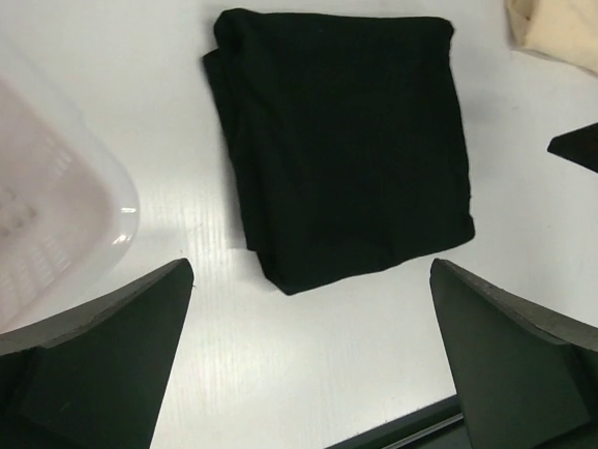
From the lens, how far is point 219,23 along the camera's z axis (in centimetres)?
31.4

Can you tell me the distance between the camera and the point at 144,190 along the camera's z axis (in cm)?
30.5

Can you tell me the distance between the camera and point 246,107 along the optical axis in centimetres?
32.0

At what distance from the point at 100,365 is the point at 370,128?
1.095 feet

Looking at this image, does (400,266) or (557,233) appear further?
(557,233)

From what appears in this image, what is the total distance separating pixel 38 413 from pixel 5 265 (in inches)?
9.29

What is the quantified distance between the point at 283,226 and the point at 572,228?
18.67 inches

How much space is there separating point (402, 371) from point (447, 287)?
12.98 inches

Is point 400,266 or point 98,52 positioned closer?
point 98,52

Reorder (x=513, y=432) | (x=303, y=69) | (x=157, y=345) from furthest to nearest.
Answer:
(x=303, y=69)
(x=157, y=345)
(x=513, y=432)

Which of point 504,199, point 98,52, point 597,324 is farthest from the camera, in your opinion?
point 597,324

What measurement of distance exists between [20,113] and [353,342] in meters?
0.320

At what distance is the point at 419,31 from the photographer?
15.79 inches

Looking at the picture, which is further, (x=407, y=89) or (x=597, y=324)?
(x=597, y=324)

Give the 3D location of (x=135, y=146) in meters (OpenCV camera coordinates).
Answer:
(-0.122, -0.058, 0.302)

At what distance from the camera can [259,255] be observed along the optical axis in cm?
33.9

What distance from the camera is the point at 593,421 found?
0.204ft

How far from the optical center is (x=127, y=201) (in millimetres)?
203

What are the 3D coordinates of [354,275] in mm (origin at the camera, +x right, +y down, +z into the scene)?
(49, 47, 370)

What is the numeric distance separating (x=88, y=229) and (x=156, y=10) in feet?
0.618

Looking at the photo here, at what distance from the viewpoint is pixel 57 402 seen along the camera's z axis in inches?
2.94

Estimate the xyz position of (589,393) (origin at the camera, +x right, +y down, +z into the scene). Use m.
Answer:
(0.046, 0.027, 0.063)

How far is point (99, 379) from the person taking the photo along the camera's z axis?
8.9 centimetres
